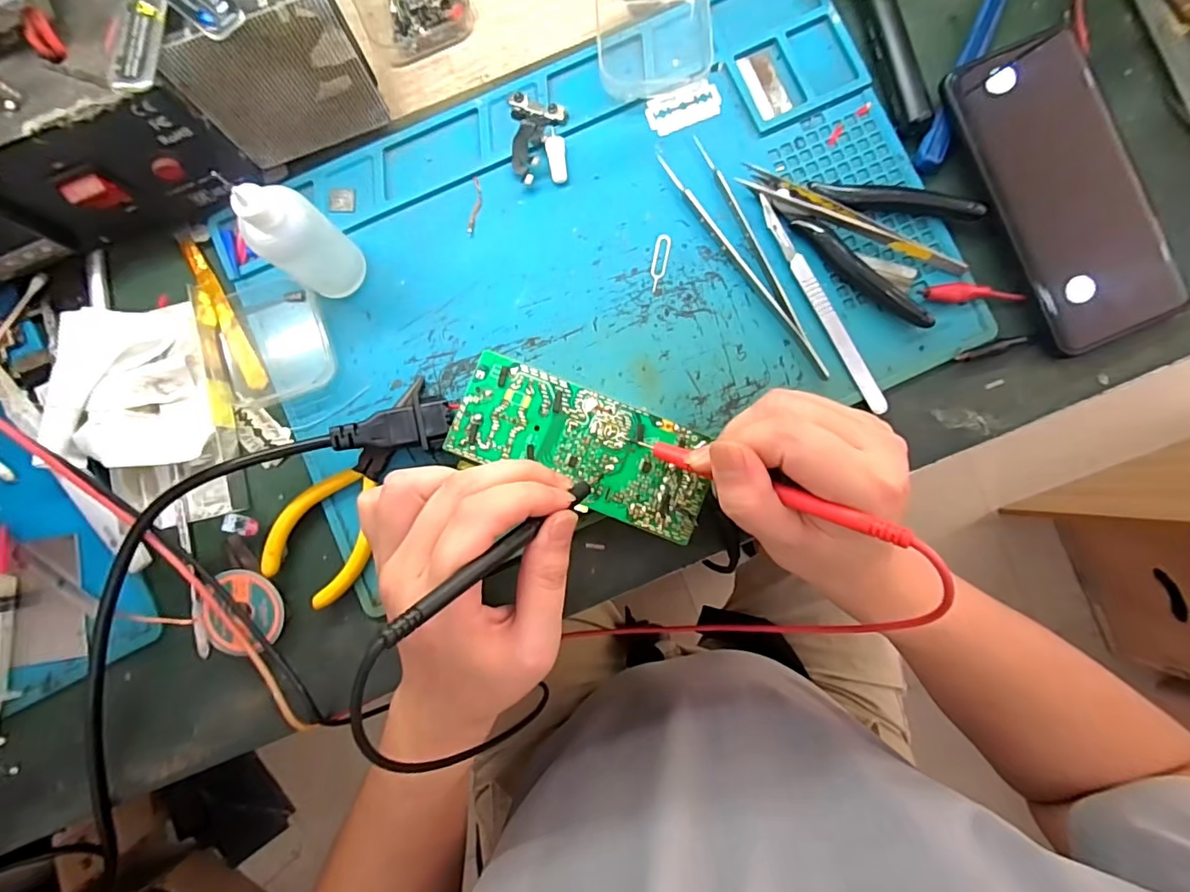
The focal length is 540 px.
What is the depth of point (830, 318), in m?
0.294
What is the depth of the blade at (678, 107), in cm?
30.9
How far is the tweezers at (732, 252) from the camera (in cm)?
29.9
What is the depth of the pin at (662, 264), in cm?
30.5
